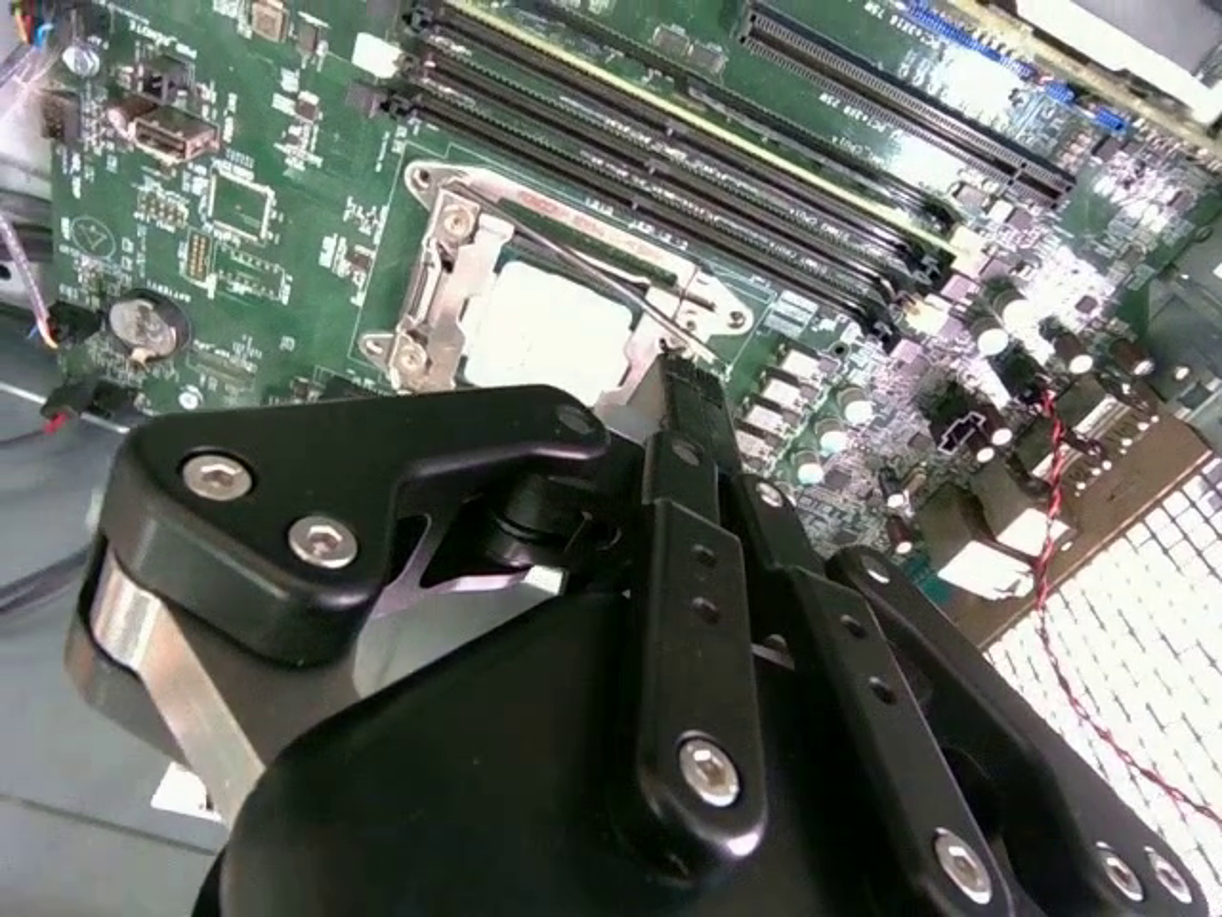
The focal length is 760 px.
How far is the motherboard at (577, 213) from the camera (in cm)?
20.3
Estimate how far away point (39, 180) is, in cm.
22.0
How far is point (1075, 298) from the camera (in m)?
0.206
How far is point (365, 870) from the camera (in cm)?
5.2
